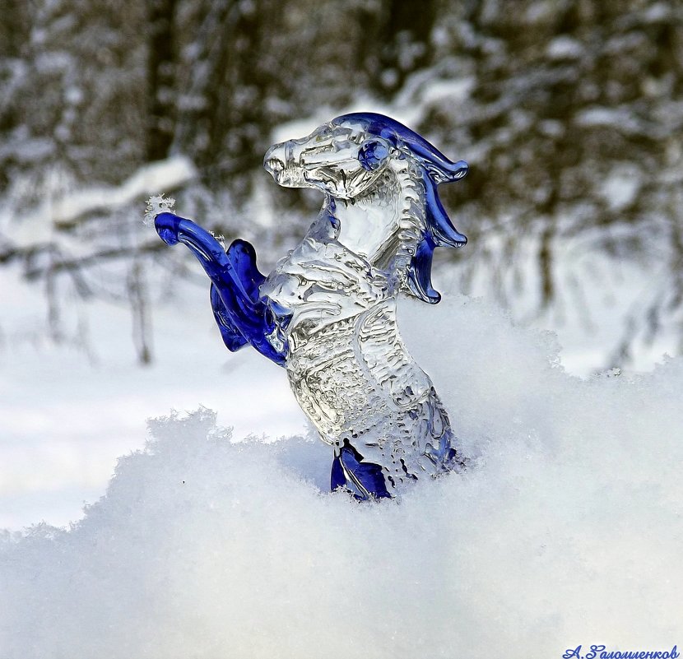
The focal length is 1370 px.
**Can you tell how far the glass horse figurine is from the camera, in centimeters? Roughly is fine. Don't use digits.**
twenty-four centimetres

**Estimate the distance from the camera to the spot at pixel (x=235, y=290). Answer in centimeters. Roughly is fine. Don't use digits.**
twenty-three centimetres

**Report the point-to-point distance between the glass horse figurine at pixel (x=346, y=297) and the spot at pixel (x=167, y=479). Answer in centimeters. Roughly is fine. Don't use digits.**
four centimetres

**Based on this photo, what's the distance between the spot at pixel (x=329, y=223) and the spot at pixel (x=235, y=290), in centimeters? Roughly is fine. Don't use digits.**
two centimetres

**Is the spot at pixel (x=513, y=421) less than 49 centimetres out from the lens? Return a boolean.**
true

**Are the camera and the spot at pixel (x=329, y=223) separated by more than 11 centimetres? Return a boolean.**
true

